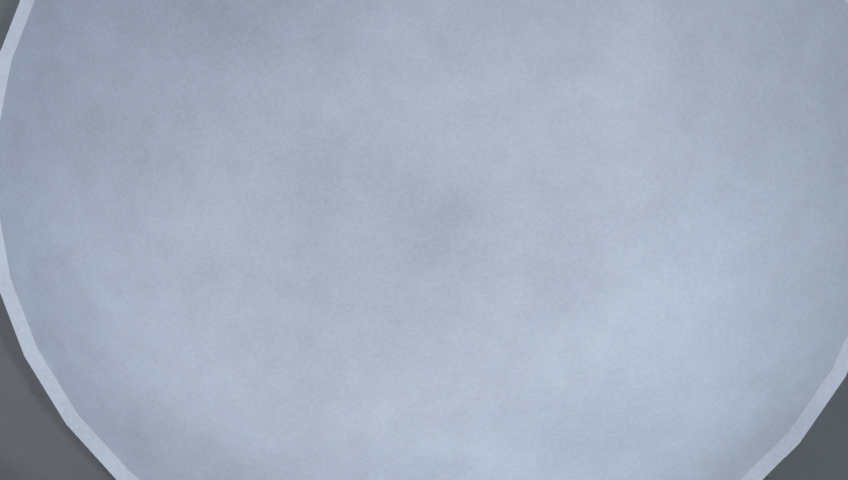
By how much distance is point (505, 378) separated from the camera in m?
0.430

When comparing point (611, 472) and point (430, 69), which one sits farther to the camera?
point (430, 69)

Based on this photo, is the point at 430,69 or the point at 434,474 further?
the point at 430,69

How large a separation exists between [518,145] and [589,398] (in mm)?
64

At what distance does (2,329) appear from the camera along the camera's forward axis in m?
0.439

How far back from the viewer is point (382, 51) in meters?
0.453

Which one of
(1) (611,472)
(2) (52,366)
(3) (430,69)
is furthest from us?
(3) (430,69)

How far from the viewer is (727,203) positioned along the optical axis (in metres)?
0.431

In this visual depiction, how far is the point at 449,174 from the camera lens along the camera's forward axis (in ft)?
1.459

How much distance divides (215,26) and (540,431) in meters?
0.121

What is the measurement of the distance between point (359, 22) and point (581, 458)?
4.70 inches

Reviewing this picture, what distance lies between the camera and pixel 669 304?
43.0cm

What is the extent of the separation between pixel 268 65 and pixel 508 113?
0.058 m

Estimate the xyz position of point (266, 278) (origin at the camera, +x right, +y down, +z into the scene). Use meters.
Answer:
(-0.037, 0.009, 0.437)

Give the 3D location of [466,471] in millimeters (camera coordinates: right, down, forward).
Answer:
(9, 51, 416)

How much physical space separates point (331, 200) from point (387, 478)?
0.228 ft

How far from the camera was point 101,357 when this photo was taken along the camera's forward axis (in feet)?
1.323

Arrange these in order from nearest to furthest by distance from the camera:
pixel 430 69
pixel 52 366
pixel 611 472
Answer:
pixel 52 366 → pixel 611 472 → pixel 430 69

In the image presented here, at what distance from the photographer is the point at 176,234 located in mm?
433

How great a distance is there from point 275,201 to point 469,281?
5.0cm

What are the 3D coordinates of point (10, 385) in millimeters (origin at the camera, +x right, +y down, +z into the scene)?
(-96, 34, 435)

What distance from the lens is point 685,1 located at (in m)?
0.437
